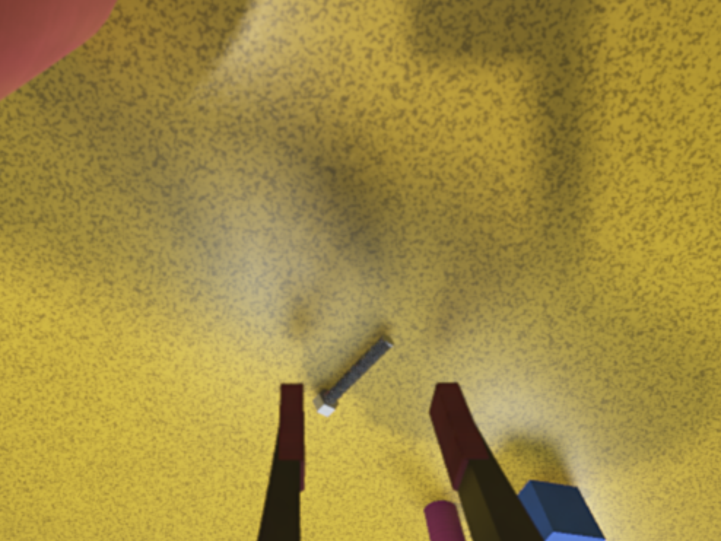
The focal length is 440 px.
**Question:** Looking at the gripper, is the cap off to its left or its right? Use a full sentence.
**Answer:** With the gripper as reference, the cap sits to the right.

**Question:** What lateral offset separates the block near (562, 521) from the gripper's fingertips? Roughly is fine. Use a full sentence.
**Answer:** For the fingers to line up with the block near (562, 521), the hand should shift 10 centimetres to the right.

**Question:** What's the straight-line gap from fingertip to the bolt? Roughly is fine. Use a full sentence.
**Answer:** From the end effector fingertips to the bolt it is 2 centimetres.

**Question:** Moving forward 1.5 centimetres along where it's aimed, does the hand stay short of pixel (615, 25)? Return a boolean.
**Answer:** True

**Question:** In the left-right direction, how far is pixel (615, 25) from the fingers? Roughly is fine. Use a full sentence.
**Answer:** The left/right gap between the gripper fingers and pixel (615, 25) measures 6 centimetres to the right.

